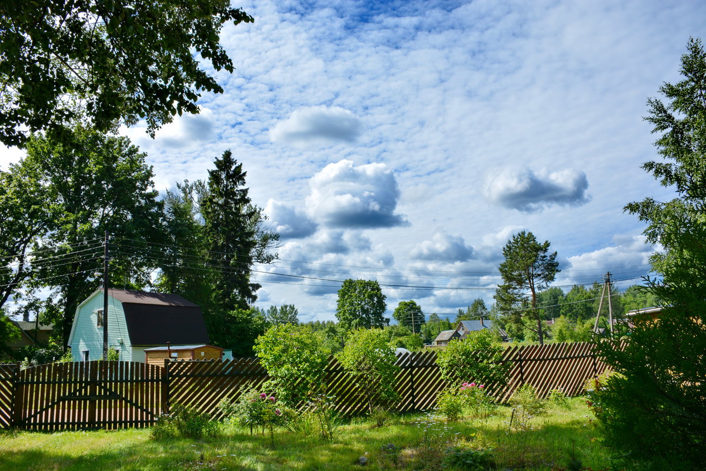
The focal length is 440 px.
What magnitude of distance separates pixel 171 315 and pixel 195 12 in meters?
26.7

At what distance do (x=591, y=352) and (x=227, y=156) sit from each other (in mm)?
40906

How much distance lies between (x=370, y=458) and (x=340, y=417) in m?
3.51

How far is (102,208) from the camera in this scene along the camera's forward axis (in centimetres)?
3269

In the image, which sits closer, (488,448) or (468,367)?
(488,448)

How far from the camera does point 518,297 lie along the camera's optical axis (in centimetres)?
4447

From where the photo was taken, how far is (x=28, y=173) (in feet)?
101

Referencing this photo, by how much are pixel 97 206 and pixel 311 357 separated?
97.4ft

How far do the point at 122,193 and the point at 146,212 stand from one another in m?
2.34

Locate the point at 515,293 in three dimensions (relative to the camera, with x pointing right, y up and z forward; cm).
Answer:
(1645, -588, 4462)

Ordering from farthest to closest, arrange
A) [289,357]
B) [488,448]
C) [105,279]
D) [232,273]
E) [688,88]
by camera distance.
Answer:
[232,273] → [105,279] → [688,88] → [289,357] → [488,448]

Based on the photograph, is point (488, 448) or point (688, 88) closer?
point (488, 448)

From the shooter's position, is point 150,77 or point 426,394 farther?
point 426,394

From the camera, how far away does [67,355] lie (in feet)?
96.7

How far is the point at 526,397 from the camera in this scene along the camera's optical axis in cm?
854

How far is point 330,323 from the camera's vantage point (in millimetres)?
77250

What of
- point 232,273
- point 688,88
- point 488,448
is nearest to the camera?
point 488,448

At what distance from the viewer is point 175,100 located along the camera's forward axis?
7.54m

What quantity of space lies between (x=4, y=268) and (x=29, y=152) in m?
7.96

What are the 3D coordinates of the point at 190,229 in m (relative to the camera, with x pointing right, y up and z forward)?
(-13.62, 0.47, 36.81)

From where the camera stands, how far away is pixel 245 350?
3441cm

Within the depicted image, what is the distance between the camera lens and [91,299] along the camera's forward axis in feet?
97.0

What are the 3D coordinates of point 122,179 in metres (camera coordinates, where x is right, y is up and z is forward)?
(-17.14, 4.14, 32.72)
